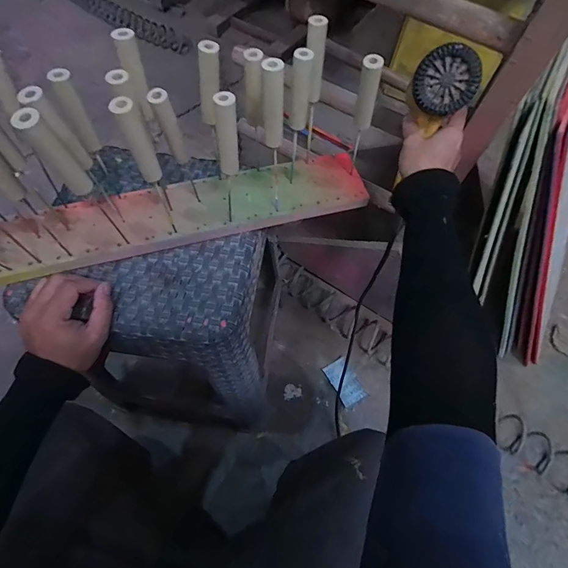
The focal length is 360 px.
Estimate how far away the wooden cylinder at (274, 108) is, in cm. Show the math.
Endpoints: (273, 57), (273, 148)
True size ≈ 8.7 cm
Size in pixels = 148 − 57 = 91 px
Depth = focal length × true size / size in pixels = 360 × 8.7 / 91 = 34.4 cm
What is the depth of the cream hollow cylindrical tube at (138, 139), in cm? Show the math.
Endpoints: (116, 97), (159, 181)
True size ≈ 8.4 cm
Size in pixels = √((159 − 116)² + (181 − 97)²) = 94 px
Depth = focal length × true size / size in pixels = 360 × 8.4 / 94 = 32.2 cm
